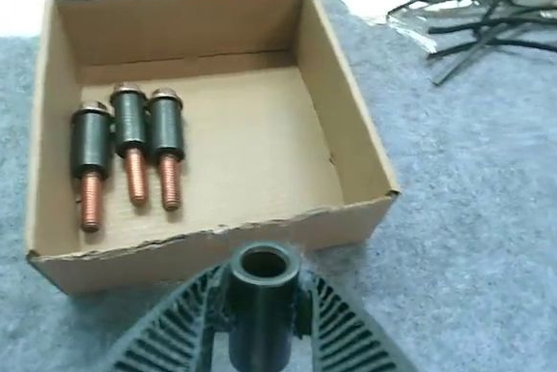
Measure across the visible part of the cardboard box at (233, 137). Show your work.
True span ~ 14.9 cm
Edge pixels: (32, 147), (374, 131)
Span in pixels = sqrt((374 - 32)**2 + (147 - 131)**2) = 342 px
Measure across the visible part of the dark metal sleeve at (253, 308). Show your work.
True span ~ 1.7 cm
Edge pixels: (229, 306), (293, 312)
Span in pixels = sqrt((293 - 229)**2 + (312 - 306)**2) = 64 px
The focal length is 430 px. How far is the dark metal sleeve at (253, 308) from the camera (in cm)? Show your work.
Depth = focal length * true span / span in pixels = 430 * 1.7 / 64 = 11.4 cm
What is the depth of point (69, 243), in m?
0.20
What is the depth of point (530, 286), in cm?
23.4
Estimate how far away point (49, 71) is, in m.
0.21
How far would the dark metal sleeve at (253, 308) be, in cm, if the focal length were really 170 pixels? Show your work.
Depth = focal length * true span / span in pixels = 170 * 1.7 / 64 = 4.5 cm
